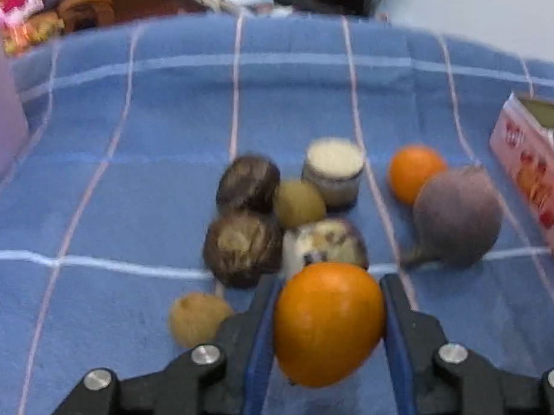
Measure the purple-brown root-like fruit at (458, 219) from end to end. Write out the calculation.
Real size ≈ 5.0 cm
Endpoints: (458, 166), (458, 266)
Size in the image = 266 - 166 = 100 px
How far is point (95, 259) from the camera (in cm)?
15.8
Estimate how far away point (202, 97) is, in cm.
26.1
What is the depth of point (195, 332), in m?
0.125
